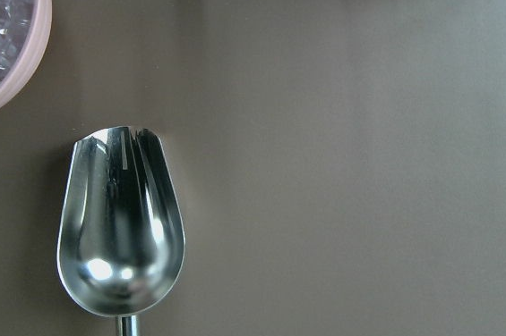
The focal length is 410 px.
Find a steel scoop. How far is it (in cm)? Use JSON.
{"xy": [122, 239], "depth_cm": 32.9}
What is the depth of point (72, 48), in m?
0.356
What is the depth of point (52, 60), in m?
0.355
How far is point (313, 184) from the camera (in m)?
0.361
